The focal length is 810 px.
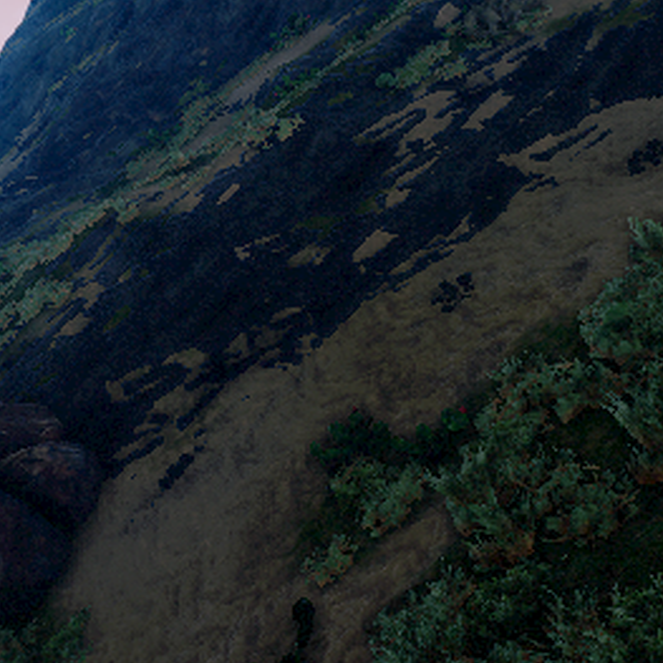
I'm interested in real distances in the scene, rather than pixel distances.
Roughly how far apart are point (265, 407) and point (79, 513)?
2853mm

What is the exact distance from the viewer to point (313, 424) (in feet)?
30.9

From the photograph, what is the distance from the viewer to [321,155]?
46.8ft

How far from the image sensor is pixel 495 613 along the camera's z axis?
15.9 feet

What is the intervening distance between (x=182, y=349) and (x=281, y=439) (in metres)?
3.23

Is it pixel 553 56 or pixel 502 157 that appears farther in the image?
pixel 553 56

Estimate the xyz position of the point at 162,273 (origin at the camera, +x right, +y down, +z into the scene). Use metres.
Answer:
(-2.98, -1.02, 13.60)

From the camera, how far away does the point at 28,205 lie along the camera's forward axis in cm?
2375

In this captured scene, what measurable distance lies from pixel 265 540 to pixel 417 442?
1.76m

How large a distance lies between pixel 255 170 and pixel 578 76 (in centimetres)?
540

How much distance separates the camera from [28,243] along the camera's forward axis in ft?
67.8

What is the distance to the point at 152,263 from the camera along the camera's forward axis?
13916 millimetres

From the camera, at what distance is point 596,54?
12560mm

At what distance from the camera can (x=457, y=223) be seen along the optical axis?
11.6m

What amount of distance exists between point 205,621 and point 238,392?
12.7ft

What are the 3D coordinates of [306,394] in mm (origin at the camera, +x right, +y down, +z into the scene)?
(-389, 741, 10047)

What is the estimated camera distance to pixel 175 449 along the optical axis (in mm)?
10547

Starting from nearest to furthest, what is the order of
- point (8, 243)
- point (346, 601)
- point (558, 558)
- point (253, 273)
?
point (558, 558)
point (346, 601)
point (253, 273)
point (8, 243)

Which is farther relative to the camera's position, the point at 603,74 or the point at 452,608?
the point at 603,74

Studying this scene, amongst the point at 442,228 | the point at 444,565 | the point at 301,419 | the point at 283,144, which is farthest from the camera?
the point at 283,144

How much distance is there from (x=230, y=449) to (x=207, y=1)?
20929mm

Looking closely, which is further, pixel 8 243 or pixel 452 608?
pixel 8 243

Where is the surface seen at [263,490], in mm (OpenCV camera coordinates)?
(-806, 1688, 8859)
